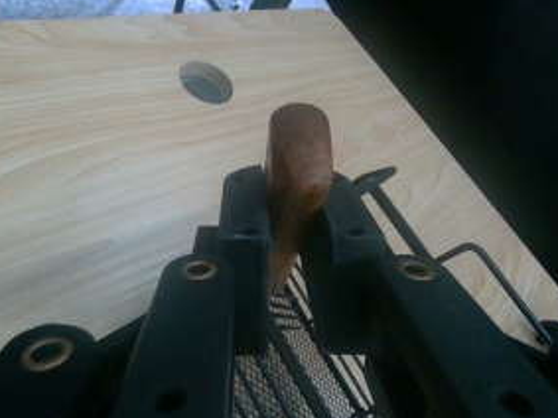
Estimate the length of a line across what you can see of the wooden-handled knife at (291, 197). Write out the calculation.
True size ≈ 1.1 cm
Edge pixels: (269, 197), (324, 197)
Size in pixels = 324 - 269 = 55 px
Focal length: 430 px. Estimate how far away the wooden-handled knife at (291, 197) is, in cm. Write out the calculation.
Distance = focal length × true size / size in pixels = 430 × 1.1 / 55 = 8.6 cm
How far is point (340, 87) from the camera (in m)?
0.457
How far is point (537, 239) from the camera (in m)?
1.123
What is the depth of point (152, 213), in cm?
28.1
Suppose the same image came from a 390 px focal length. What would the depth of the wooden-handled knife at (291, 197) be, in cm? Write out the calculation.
Distance = focal length × true size / size in pixels = 390 × 1.1 / 55 = 7.8 cm
